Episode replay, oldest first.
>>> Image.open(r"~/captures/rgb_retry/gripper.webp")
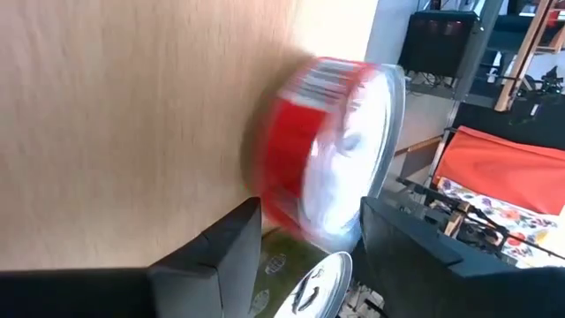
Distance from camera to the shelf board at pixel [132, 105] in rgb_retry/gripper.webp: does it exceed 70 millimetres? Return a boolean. True
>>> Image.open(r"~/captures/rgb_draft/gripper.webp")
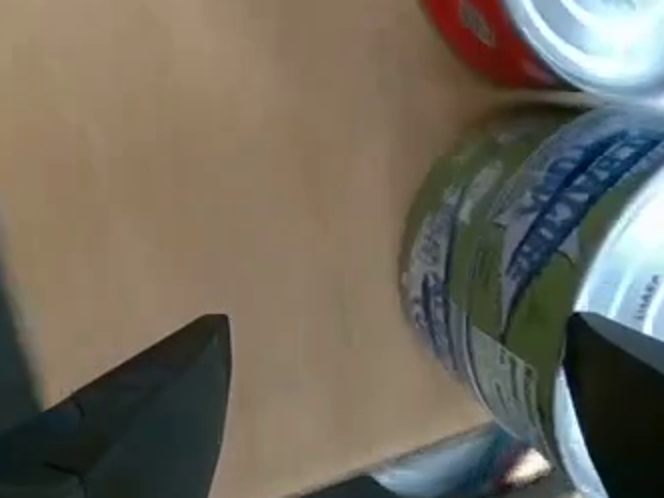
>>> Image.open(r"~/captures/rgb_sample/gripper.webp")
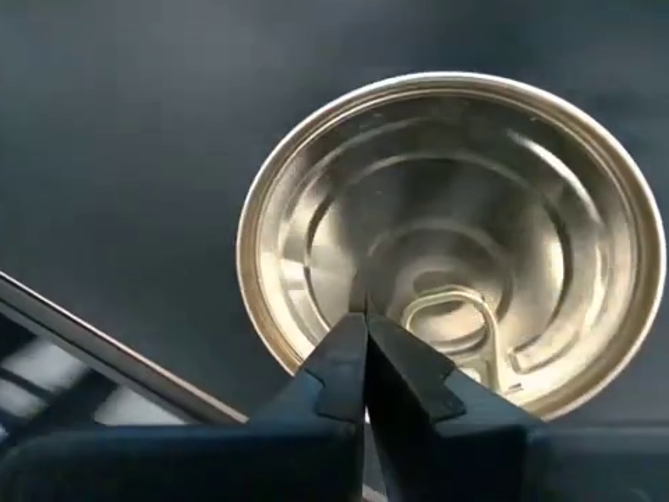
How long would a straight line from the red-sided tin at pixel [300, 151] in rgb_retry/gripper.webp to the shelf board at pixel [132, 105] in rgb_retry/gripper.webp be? ~57 millimetres.
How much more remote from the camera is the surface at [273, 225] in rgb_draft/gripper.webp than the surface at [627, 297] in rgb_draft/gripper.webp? ~36 millimetres.
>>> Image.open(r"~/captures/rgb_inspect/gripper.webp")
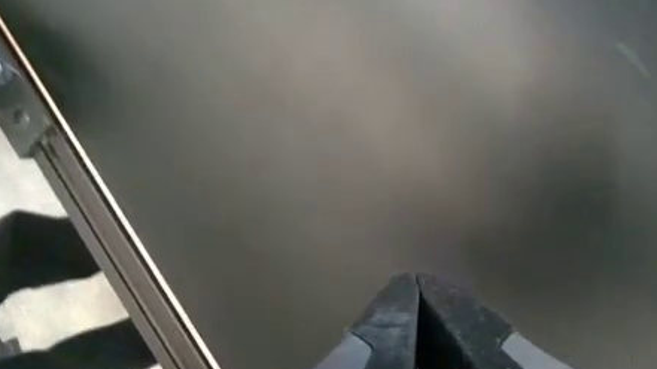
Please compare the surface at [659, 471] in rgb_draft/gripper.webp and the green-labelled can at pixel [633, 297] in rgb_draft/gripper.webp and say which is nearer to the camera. The surface at [659, 471] in rgb_draft/gripper.webp.
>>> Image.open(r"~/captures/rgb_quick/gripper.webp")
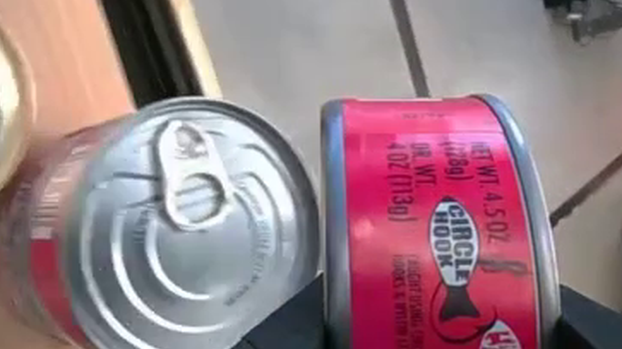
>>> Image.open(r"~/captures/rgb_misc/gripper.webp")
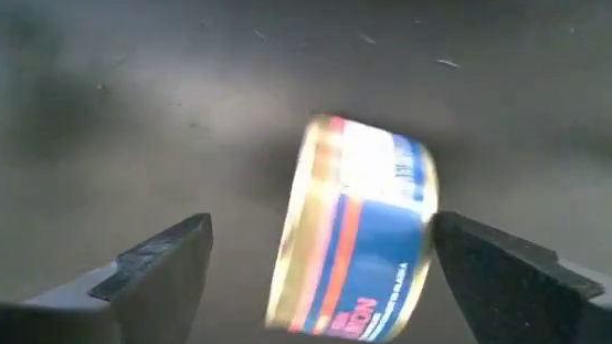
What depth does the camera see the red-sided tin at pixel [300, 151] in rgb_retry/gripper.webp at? ~106 millimetres.
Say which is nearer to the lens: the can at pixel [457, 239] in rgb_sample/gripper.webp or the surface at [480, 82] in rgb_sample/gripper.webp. The surface at [480, 82] in rgb_sample/gripper.webp.
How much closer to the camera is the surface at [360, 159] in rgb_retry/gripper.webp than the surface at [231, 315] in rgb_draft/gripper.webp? 27 millimetres.
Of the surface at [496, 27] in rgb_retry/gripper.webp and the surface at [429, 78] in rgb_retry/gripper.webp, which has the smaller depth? The surface at [496, 27] in rgb_retry/gripper.webp.
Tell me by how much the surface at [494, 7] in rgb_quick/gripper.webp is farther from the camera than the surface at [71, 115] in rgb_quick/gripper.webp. ~1932 millimetres.
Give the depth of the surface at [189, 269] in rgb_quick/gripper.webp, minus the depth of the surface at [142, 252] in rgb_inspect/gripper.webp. -40 millimetres.
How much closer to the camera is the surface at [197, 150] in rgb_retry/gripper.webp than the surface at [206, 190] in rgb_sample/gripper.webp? 35 millimetres.
